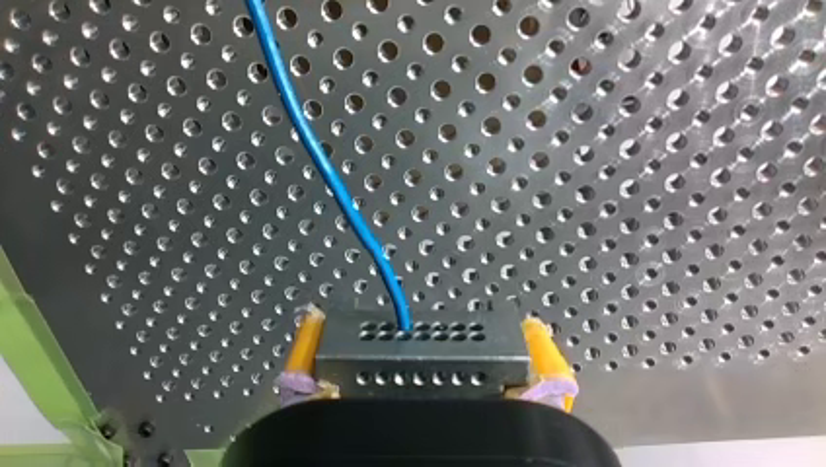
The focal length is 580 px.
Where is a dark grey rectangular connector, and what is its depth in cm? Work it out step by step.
Position in the image: (460, 357)
Opposite edges: (318, 353), (527, 356)
Apparent size = √((527 - 318)² + (356 - 353)²) = 209 px
Real size ≈ 4.0 cm
Depth = focal length · real size / apparent size = 580 · 4.0 / 209 = 11.1 cm
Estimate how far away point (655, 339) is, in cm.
32.2
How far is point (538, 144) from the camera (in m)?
0.271
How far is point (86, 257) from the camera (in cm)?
32.8
